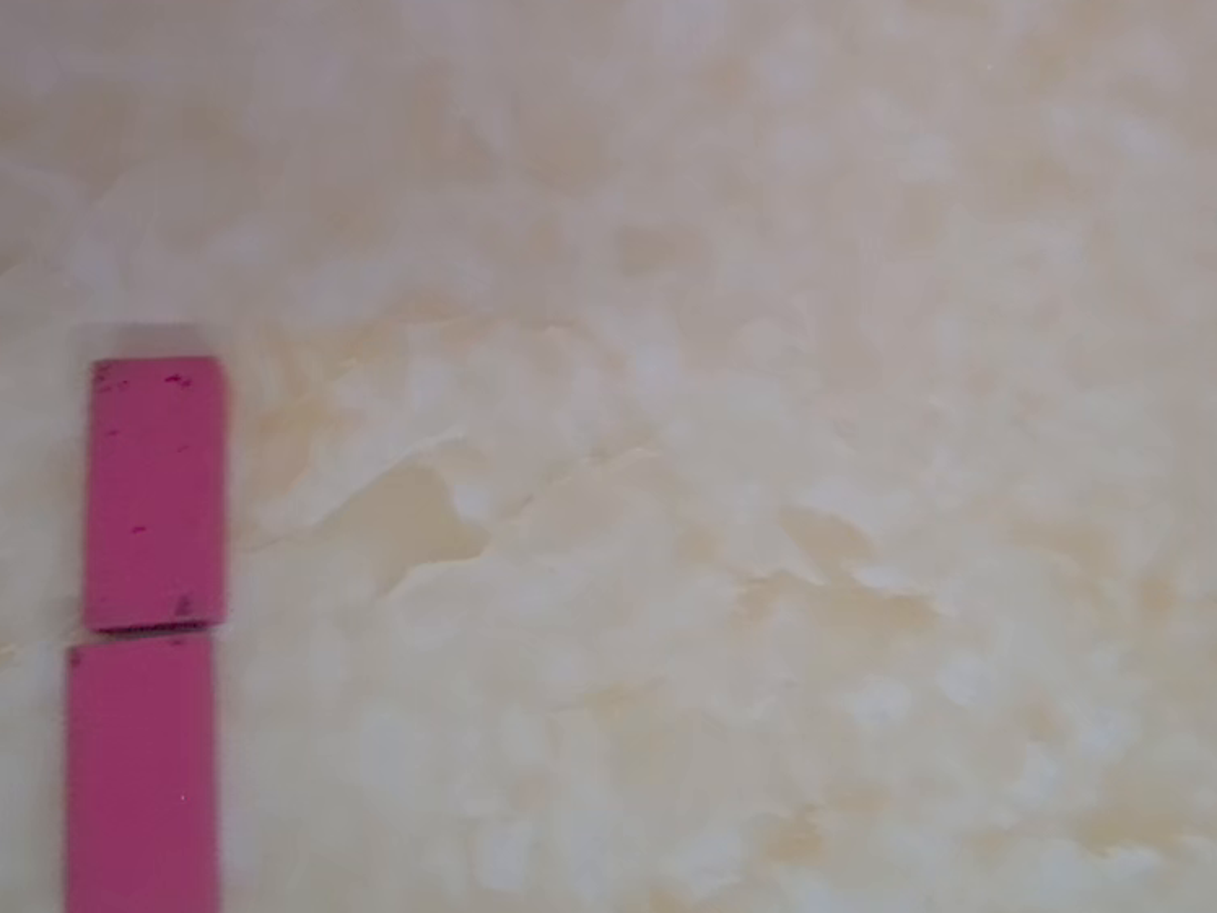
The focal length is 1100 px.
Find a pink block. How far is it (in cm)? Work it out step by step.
Location: (135, 681)
Opposite edges: (65, 790), (213, 790)
Size in pixels = 213 − 65 = 148 px
True size ≈ 3.1 cm
Depth = focal length × true size / size in pixels = 1100 × 3.1 / 148 = 23.0 cm
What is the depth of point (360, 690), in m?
0.268
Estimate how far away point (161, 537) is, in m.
0.255
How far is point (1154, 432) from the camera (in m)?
0.329
